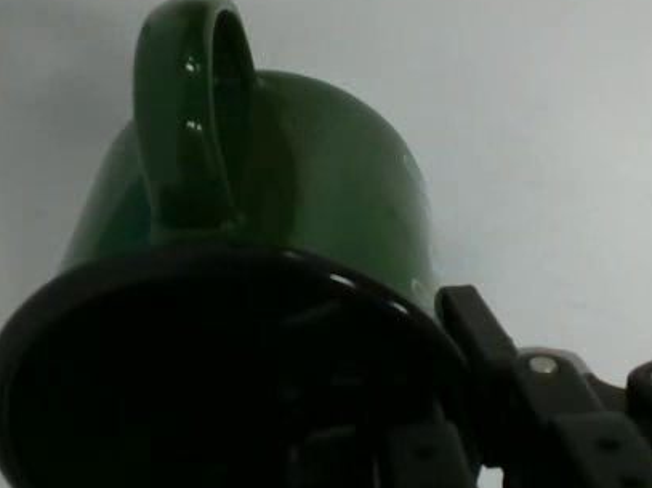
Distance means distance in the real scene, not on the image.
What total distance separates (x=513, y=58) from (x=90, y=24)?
127 mm

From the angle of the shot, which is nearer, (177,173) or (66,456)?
(177,173)

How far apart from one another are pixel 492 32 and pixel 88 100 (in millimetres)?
123

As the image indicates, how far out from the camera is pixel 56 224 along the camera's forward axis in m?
0.300

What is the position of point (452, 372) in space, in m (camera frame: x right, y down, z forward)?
(0.020, 0.021, 0.159)

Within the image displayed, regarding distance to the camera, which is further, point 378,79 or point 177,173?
point 378,79

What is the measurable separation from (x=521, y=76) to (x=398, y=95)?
36mm

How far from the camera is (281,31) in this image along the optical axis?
28.9 cm

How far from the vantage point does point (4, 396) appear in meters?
0.155

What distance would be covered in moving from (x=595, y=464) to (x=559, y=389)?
0.097 feet

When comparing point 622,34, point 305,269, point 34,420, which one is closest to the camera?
point 305,269

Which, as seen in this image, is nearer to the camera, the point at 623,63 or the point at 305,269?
the point at 305,269

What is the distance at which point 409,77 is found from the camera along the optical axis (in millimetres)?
291

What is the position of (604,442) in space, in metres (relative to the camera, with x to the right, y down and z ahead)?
(0.034, 0.024, 0.122)

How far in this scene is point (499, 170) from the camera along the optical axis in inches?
11.63

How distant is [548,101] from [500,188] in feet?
0.095

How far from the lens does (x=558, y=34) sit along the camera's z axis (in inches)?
11.33

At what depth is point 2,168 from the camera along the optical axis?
29.7 cm

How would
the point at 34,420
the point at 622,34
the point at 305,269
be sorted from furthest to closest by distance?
the point at 622,34
the point at 34,420
the point at 305,269

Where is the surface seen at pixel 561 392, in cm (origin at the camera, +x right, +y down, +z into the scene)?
(3.4, 2.2, 14.4)

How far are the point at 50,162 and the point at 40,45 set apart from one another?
3.6cm

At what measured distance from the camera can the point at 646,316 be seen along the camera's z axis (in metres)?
0.302

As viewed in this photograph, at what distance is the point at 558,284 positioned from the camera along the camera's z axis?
301 millimetres
